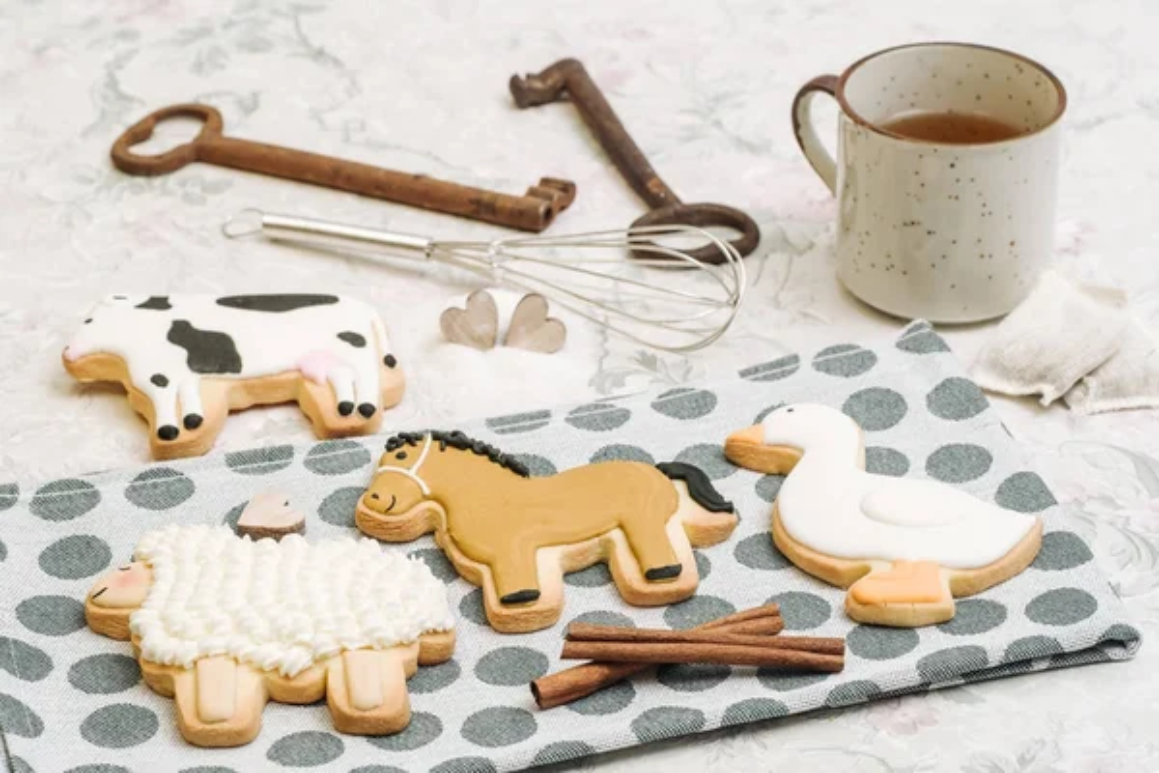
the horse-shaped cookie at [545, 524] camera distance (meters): 0.737
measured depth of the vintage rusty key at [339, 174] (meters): 0.938
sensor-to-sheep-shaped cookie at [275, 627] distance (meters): 0.696
